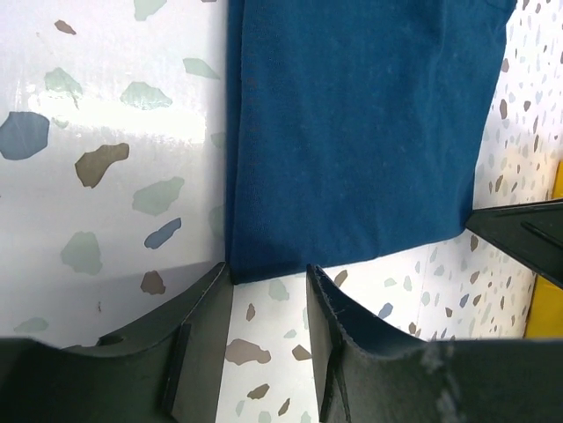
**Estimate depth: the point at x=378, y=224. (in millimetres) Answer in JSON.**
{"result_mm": 210}

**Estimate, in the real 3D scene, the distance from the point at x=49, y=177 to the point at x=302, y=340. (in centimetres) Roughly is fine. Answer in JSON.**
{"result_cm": 14}

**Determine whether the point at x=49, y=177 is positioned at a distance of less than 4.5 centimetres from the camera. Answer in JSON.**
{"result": false}

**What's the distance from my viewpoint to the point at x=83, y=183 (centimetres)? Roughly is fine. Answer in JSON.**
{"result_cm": 11}

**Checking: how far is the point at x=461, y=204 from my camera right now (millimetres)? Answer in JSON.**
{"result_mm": 274}

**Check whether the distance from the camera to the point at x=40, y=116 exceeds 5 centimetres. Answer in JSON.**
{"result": true}

